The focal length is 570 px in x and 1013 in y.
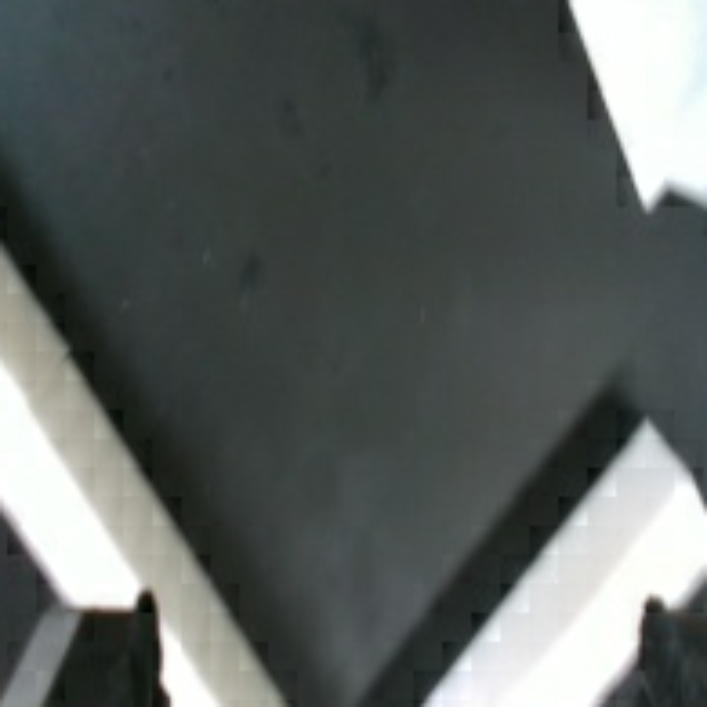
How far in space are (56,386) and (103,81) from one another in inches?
2.32

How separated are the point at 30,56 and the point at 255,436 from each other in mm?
103

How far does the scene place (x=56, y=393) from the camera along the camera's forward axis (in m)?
0.19

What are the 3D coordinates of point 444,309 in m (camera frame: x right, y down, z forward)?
(0.033, -0.009, 0.208)

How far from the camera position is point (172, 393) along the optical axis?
210 millimetres

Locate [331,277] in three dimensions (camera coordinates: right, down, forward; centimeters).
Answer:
(-0.8, -1.5, 20.4)

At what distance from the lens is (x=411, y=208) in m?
0.20

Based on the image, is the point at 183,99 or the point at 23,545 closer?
the point at 183,99

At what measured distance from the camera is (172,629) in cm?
19.4

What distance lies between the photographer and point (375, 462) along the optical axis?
0.713 feet

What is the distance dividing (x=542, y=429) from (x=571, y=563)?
0.097 ft

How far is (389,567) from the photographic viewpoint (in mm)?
225

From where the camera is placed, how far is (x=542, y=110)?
196 millimetres

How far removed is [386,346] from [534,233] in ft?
0.19

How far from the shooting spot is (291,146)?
0.20m

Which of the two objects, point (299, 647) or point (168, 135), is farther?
point (299, 647)

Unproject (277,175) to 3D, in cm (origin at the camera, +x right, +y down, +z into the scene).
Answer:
(-2.6, -3.5, 19.7)

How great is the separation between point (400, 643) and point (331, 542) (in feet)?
0.12

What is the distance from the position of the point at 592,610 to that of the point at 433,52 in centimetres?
12.1

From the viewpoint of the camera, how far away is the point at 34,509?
18.2 cm

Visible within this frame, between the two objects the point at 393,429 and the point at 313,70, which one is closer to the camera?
the point at 313,70
